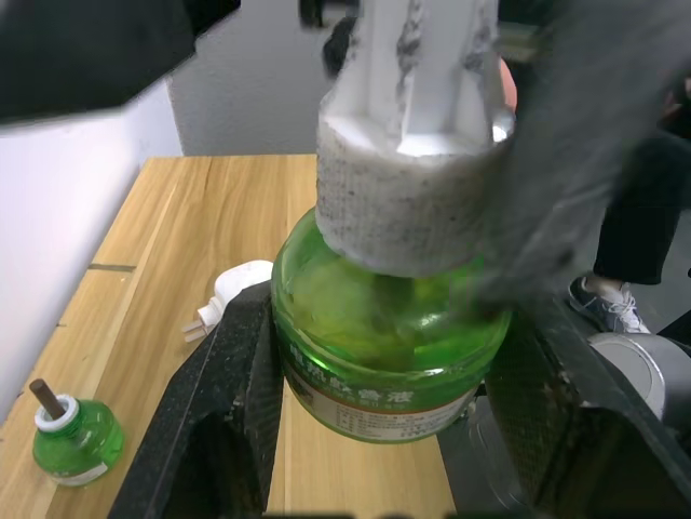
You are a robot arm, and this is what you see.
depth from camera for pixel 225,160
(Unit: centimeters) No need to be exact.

56 cm

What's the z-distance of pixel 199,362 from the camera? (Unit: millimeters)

65 mm

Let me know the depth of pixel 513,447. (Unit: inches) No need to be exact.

3 in

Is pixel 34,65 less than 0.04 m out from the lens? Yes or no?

no

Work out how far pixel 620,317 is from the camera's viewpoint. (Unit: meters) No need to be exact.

1.07 m

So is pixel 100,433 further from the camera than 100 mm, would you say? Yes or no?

yes

